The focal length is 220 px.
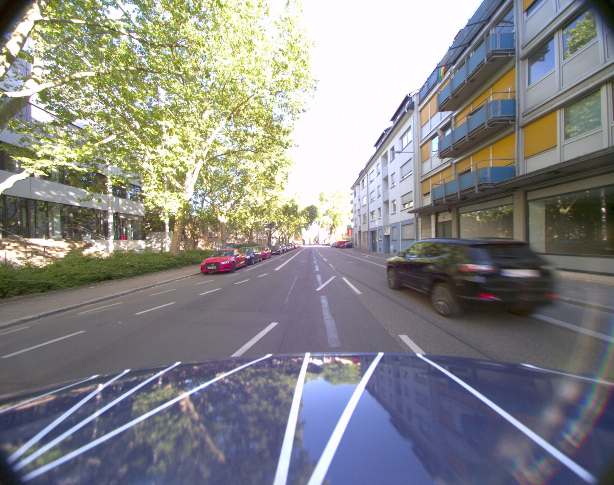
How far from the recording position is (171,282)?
411 inches

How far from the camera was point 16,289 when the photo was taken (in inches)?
254

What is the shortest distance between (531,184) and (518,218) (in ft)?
4.87

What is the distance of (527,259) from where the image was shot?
300 cm

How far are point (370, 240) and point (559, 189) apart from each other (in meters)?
24.7

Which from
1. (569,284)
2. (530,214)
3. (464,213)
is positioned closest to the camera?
(569,284)

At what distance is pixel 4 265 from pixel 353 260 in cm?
1914

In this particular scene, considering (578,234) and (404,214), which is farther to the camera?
(404,214)

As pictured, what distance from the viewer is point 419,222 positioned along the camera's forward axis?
1708 cm

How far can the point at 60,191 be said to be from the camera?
1883cm

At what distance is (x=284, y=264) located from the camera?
1697 centimetres

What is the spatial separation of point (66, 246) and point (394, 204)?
27.4 meters

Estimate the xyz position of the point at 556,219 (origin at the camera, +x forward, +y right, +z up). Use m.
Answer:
(12.62, 14.73, 1.35)

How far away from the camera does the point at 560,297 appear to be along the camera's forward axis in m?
2.69

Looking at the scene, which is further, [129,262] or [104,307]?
[129,262]

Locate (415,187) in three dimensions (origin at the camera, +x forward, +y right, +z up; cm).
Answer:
(1719, 868, 435)

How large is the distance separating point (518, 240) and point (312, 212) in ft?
133

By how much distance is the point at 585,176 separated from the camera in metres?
6.66

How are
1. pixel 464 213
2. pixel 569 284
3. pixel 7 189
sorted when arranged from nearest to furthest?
pixel 569 284, pixel 7 189, pixel 464 213

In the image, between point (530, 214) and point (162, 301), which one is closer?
point (162, 301)

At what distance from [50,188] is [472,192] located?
30047 millimetres

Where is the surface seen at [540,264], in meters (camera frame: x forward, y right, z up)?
(2.91, 3.18, -0.31)

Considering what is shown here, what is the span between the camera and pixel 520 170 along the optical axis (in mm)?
8813
